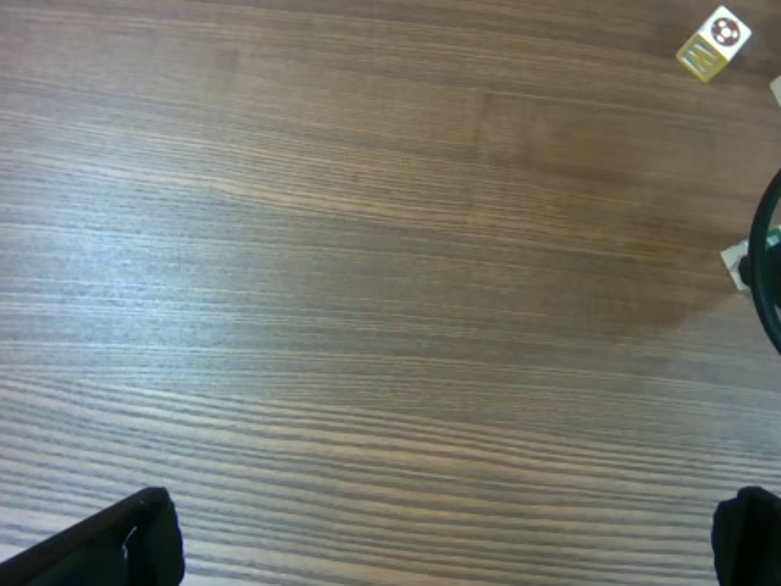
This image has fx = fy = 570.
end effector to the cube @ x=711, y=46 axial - 357 millimetres
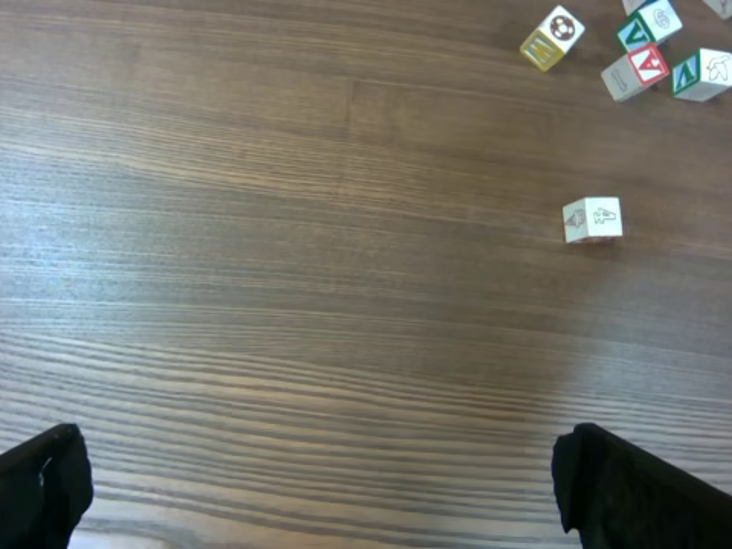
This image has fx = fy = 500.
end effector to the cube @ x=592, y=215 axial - 286 millimetres
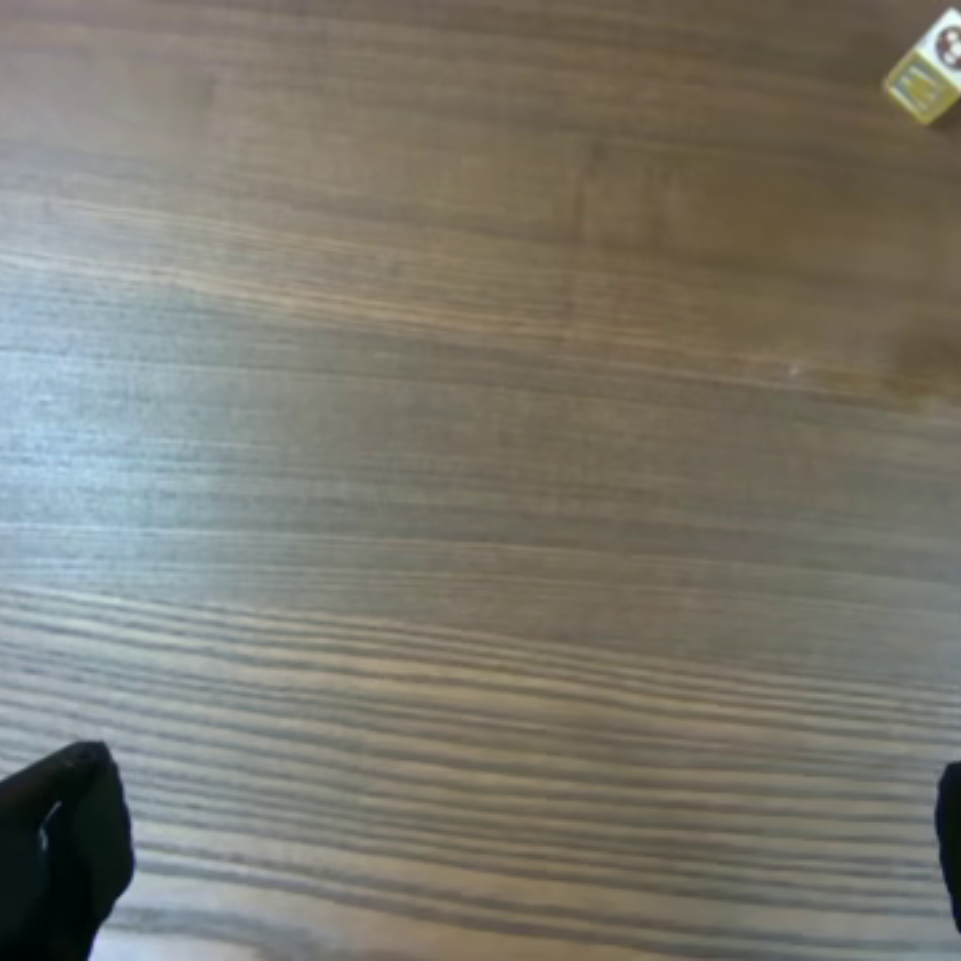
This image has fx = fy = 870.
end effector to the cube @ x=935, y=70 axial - 357 millimetres
